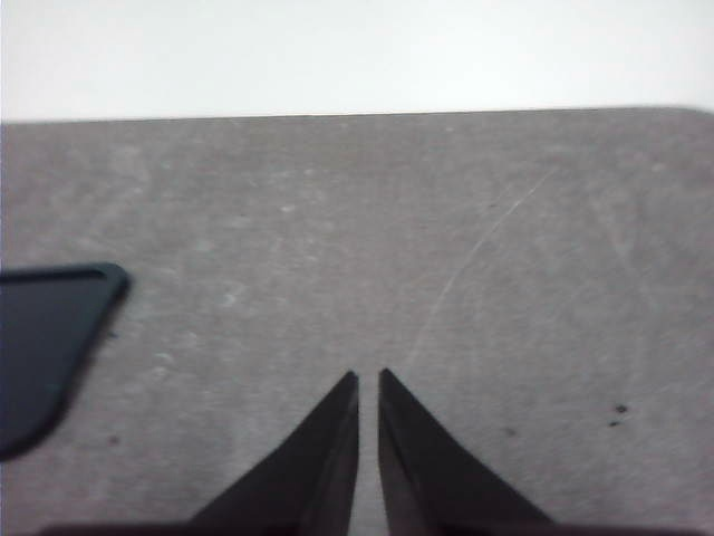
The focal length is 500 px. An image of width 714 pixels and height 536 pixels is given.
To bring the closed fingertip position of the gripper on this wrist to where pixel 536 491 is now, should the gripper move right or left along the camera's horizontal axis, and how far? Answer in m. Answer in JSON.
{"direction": "right", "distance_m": 0.075}

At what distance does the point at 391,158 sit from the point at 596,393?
1.186ft

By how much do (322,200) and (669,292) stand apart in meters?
0.292

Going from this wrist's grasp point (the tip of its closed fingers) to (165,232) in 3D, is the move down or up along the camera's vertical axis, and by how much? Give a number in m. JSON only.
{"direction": "up", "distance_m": 0.058}

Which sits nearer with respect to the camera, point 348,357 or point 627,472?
point 627,472

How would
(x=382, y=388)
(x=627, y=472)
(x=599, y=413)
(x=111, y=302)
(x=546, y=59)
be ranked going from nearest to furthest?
(x=382, y=388), (x=627, y=472), (x=599, y=413), (x=111, y=302), (x=546, y=59)

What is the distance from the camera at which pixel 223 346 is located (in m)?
0.309

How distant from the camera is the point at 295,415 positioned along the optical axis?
26.4 centimetres

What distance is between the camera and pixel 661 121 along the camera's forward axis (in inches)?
26.29

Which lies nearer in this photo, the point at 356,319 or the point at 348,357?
the point at 348,357

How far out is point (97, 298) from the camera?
0.340 m

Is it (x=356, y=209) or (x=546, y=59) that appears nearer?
(x=356, y=209)

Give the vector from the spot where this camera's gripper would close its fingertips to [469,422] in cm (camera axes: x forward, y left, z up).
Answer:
(13.6, -5.2, -5.1)

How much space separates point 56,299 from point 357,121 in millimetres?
445

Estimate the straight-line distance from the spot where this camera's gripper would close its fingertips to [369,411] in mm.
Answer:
150

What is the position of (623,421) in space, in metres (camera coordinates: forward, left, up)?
(0.259, -0.132, -0.079)

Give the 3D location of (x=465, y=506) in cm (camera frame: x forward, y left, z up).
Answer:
(6.9, -1.4, -3.3)

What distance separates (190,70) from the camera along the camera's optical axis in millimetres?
662

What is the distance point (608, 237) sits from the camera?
41.4 centimetres

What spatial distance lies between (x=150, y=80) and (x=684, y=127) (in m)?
0.695

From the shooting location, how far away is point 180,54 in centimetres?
65.0

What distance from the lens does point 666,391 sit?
27.5 centimetres

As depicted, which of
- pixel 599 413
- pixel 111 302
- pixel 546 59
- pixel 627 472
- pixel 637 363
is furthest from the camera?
pixel 546 59

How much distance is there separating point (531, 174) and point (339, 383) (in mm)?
461

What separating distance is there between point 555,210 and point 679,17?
40.4cm

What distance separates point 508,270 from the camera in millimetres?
374

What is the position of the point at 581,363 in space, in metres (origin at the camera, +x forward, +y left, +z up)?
(0.293, -0.125, -0.056)
